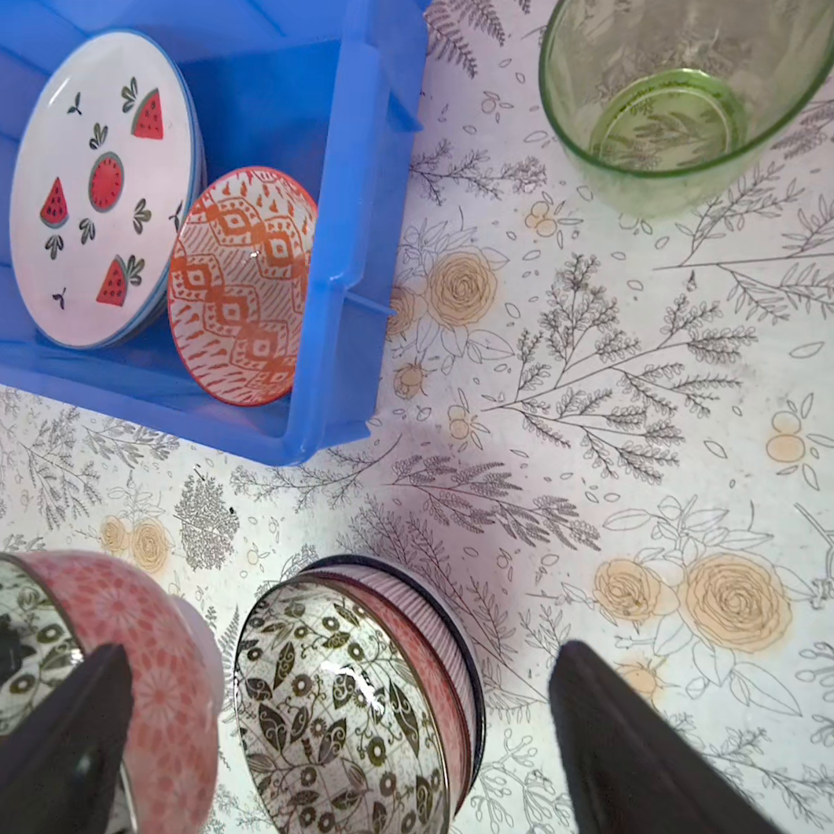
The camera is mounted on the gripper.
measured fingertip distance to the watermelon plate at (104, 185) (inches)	14.9
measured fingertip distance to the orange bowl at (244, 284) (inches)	10.4
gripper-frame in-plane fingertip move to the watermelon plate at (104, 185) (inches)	6.5 left, 1.2 up
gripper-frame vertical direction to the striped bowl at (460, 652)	down
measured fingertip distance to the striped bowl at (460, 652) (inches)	6.2
